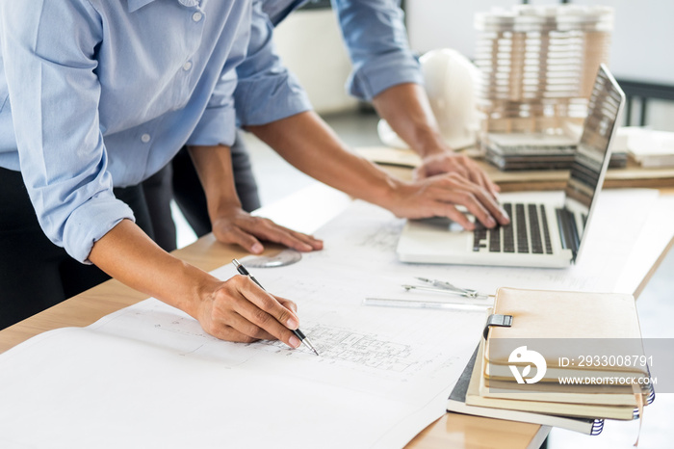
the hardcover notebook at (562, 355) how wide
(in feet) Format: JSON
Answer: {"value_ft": 0.5}
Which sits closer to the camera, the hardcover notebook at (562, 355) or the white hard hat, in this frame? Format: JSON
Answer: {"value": "hardcover notebook"}
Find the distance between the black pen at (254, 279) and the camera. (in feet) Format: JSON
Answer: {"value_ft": 4.2}
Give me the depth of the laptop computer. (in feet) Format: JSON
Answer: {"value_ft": 5.3}
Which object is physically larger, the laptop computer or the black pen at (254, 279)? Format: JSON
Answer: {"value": "laptop computer"}
